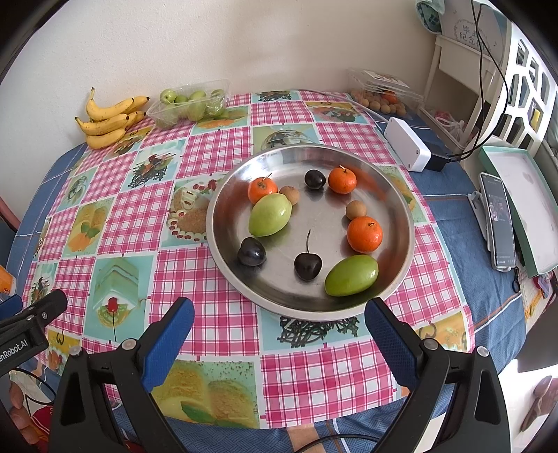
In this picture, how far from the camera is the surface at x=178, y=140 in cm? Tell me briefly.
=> It's roughly 34.9 cm from the lens.
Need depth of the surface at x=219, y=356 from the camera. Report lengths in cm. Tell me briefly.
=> The depth is 17.3 cm.
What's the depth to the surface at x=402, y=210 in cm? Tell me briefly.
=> It's about 21.7 cm away.
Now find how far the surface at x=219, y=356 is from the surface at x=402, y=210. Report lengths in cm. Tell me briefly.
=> 25.0 cm or so.
